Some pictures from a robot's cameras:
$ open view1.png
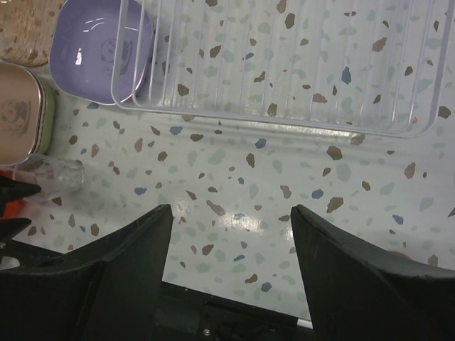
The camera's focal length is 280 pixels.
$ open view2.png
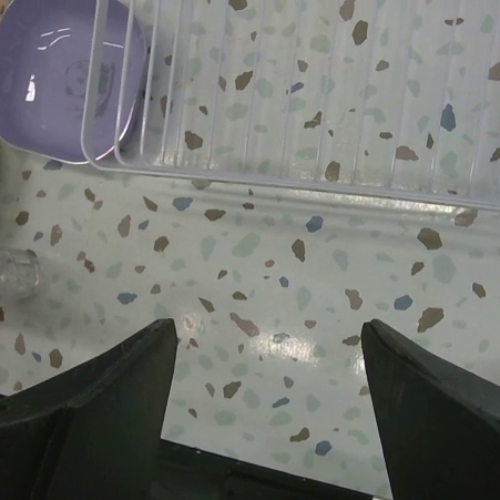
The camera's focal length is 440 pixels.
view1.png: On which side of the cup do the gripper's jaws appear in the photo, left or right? right
